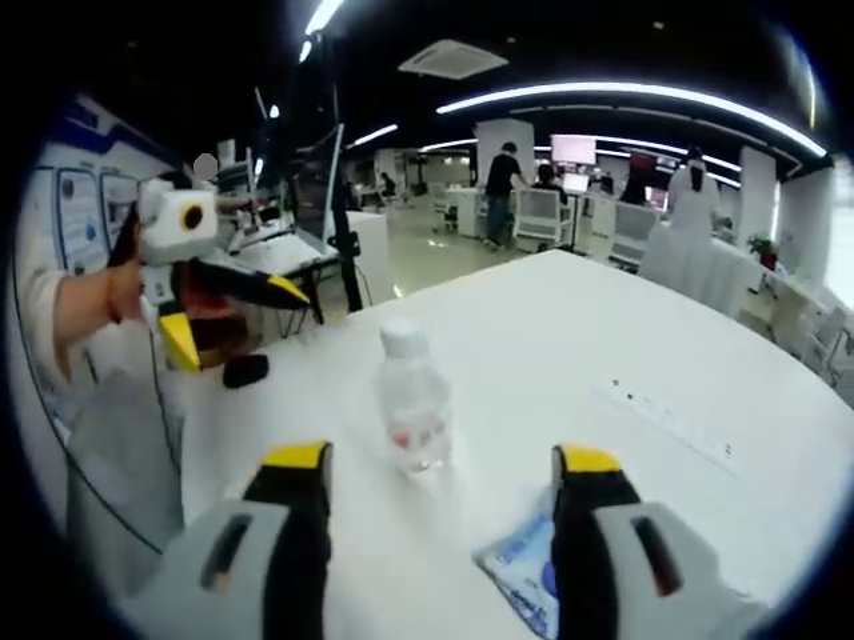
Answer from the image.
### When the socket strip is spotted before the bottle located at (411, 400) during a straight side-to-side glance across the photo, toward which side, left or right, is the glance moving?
left

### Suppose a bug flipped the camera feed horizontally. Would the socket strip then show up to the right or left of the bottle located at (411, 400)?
left

